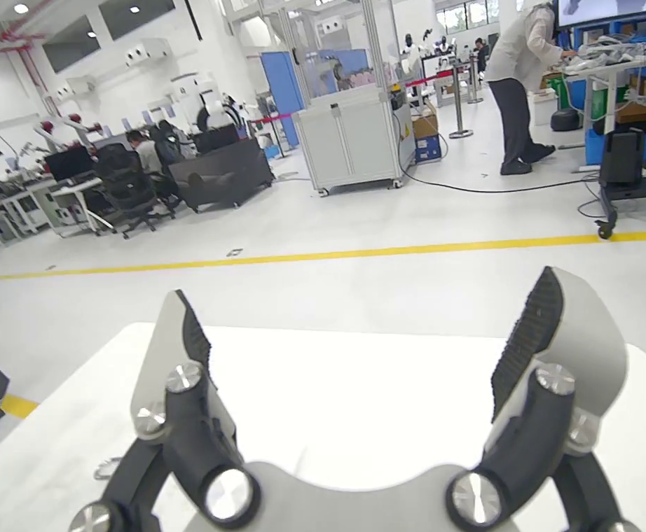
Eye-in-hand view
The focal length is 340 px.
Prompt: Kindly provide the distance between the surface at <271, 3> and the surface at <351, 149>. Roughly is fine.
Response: approx 156 cm

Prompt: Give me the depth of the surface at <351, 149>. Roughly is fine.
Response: Around 340 cm.

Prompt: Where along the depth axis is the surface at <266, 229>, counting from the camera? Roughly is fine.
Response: Looks like 331 cm.

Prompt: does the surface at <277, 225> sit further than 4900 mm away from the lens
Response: No

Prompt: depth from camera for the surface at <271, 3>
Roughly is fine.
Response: I'd say 313 cm.

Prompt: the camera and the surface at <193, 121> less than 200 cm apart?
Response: No

